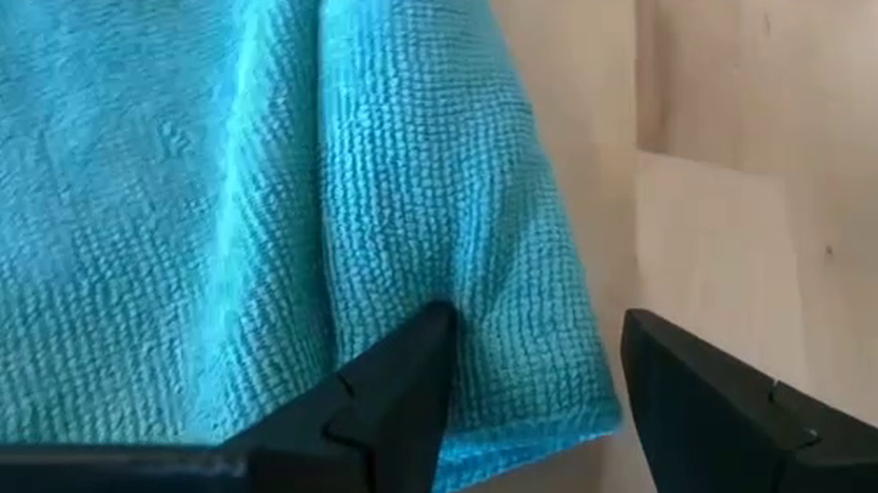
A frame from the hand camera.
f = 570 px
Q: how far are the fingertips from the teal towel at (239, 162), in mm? ~70 millimetres.
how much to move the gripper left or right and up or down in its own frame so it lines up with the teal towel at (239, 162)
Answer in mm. Left: 61 millimetres, up: 31 millimetres.
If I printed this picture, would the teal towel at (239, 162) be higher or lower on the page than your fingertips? Higher.
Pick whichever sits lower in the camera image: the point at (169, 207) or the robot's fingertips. The robot's fingertips.
